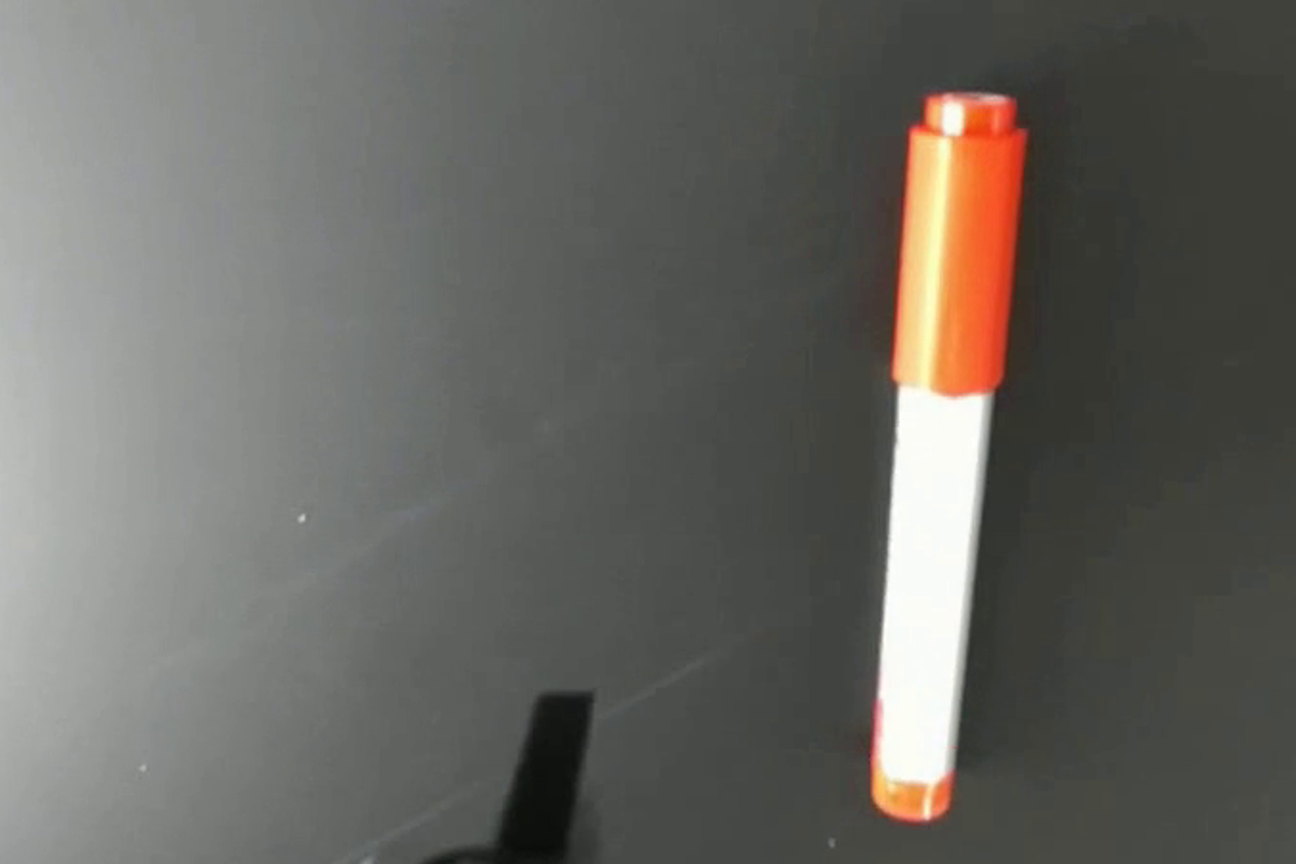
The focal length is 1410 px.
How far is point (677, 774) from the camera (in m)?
0.301
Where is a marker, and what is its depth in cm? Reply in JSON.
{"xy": [969, 136], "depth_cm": 22.8}
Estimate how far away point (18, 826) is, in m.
0.307
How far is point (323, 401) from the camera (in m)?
0.266
